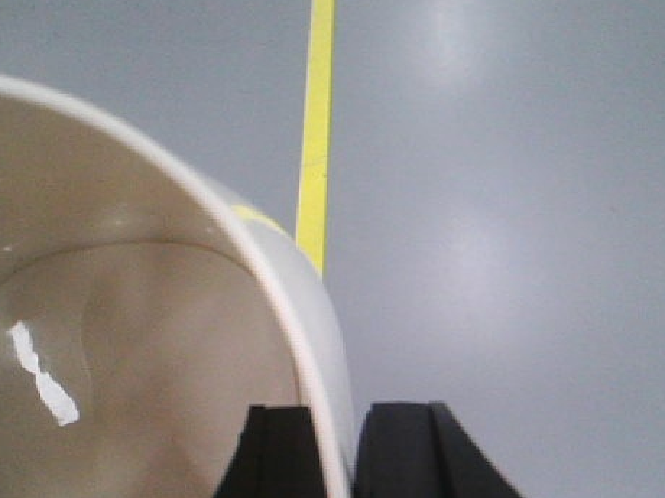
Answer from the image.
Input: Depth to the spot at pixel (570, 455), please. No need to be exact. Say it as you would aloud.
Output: One hundred twenty-four centimetres.
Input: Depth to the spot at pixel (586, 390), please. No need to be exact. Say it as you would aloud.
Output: One hundred forty-two centimetres.
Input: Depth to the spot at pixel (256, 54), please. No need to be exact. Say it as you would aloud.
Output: One hundred thirty-eight centimetres.
